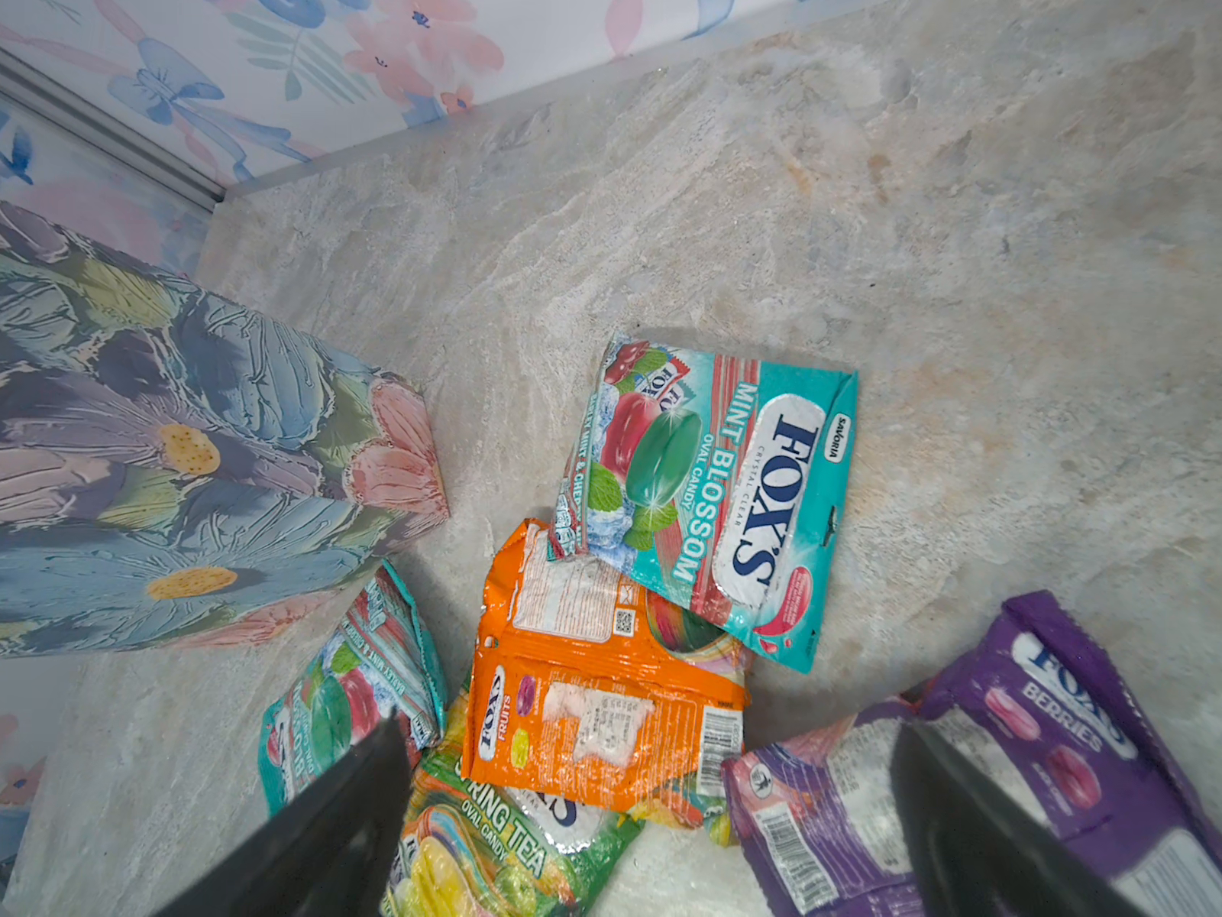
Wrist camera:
In top-left-origin pixel coordinates, would checking whether the y of the teal packet at x=709, y=463 is below the y of the green packet at x=501, y=851 numerically return true?
yes
Sweeping the teal packet at x=709, y=463 closer to the green packet at x=501, y=851: fingers go on which side of the teal packet at x=709, y=463, left or right, in the camera view?
right
If a tool must reach the green packet at x=501, y=851 from the side facing the teal packet at x=709, y=463, is that left or right, from the camera's view?
right
